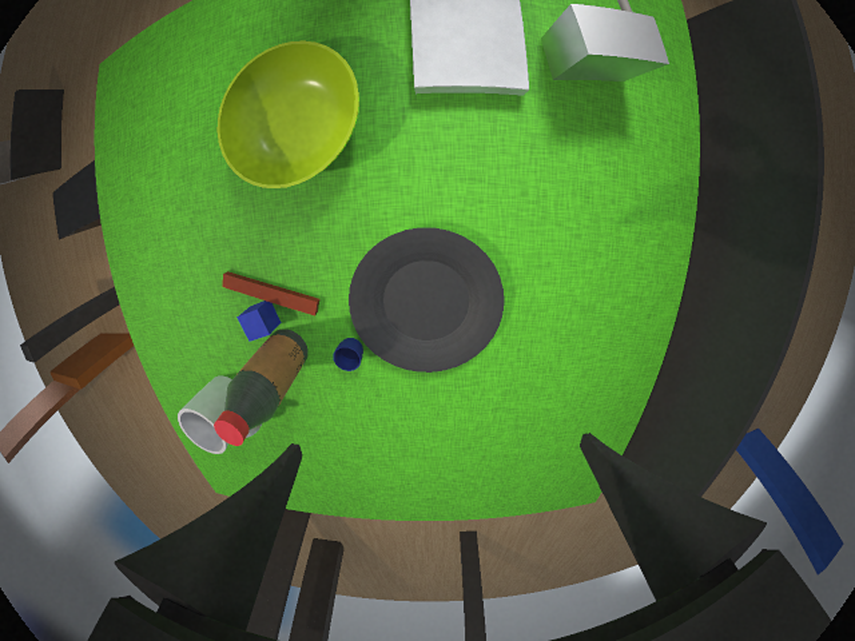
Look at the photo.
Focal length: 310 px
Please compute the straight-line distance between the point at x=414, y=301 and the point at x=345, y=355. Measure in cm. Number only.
11

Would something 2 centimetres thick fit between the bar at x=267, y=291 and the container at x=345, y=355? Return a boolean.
true

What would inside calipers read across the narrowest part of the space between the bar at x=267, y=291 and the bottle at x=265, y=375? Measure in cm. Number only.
3

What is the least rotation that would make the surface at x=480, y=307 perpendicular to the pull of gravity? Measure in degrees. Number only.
21

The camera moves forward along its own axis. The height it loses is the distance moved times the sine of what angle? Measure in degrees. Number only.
65

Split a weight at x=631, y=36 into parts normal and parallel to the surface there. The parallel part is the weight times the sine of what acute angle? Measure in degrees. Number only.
0

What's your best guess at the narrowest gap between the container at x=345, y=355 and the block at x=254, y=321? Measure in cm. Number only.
7

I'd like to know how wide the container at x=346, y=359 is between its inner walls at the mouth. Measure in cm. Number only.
3

